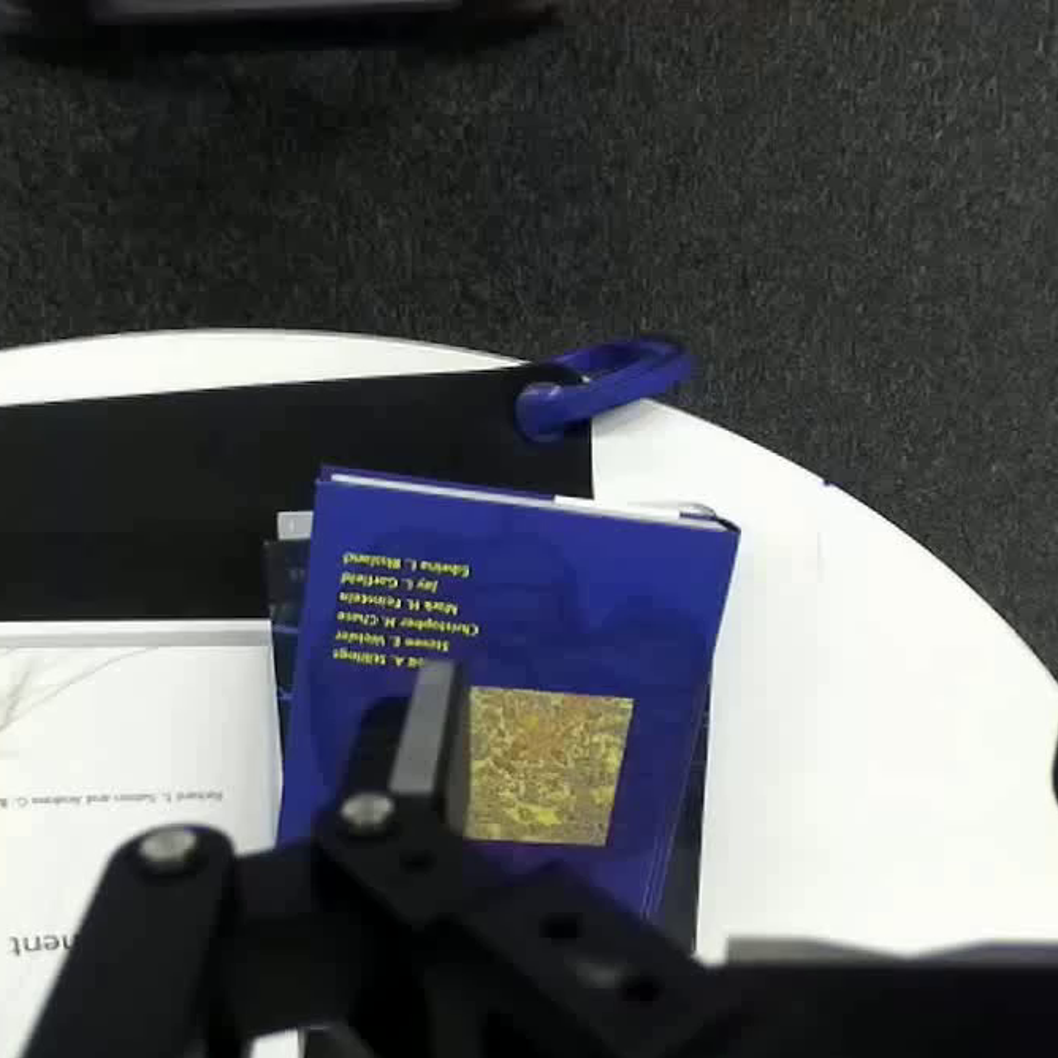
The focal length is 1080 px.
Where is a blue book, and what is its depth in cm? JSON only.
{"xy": [559, 591], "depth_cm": 46.5}
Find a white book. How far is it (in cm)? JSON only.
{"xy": [67, 734], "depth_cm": 49.3}
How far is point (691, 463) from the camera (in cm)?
54.6
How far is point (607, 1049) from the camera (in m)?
0.078
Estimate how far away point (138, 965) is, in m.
0.091
